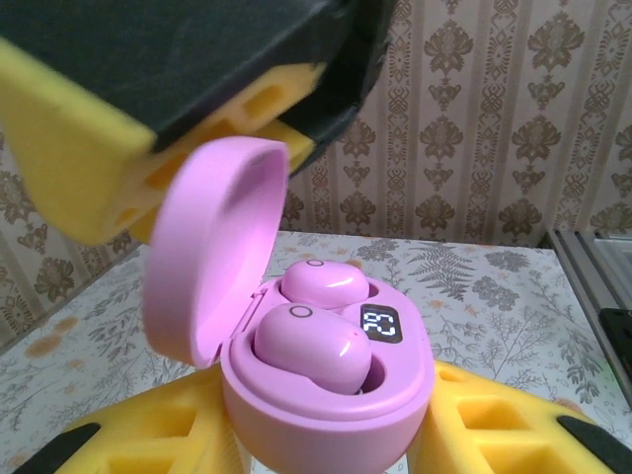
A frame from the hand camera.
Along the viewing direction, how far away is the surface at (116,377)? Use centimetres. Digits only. 43.7
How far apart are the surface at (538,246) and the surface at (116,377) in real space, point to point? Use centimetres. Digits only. 67.4
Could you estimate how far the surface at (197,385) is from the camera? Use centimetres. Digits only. 7.3
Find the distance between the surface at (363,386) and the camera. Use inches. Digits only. 2.7
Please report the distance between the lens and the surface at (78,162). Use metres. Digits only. 0.065
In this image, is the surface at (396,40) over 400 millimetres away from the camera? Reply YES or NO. YES
